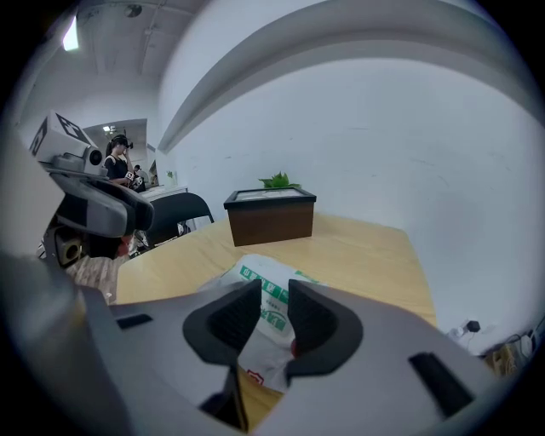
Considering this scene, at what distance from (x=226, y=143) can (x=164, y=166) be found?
2.262 metres

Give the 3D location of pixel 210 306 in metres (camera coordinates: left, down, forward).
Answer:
(0.033, 0.045, 0.054)

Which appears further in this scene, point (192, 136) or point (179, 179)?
point (179, 179)

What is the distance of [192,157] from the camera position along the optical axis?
110.4 cm

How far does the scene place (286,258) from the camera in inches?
10.21

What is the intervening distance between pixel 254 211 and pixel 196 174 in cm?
119.7

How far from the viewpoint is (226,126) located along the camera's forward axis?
68.0 cm

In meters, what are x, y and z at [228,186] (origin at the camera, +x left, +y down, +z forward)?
(0.316, -0.211, 0.833)

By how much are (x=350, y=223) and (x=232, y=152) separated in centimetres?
72.6

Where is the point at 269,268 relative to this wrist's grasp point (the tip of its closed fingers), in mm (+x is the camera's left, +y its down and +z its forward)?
(1, 22, 72)

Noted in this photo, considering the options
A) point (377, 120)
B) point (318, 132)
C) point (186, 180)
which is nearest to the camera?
point (377, 120)

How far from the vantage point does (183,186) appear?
1.361 metres

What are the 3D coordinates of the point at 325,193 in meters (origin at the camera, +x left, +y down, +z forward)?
(-0.193, -0.089, 0.465)

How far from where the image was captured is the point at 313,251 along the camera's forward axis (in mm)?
275

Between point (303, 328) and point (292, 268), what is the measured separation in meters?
0.104

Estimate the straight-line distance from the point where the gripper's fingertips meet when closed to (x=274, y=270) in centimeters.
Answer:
7.2

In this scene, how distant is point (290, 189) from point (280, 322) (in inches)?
14.00

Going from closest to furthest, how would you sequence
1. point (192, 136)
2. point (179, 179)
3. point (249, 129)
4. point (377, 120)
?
point (377, 120)
point (249, 129)
point (192, 136)
point (179, 179)

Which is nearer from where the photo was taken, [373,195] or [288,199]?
[288,199]

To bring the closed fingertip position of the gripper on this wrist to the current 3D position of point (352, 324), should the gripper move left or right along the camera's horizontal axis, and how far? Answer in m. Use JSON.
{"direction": "right", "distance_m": 0.044}

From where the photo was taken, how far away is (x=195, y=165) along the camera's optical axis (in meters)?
1.088

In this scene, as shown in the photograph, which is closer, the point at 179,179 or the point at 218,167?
the point at 218,167

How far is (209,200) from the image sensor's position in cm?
107.7

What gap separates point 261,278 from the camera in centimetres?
15.9

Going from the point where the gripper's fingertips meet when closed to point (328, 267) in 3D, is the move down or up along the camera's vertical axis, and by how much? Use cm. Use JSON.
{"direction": "down", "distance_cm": 4.4}

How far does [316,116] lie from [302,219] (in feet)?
1.280

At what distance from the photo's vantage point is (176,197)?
2.399 feet
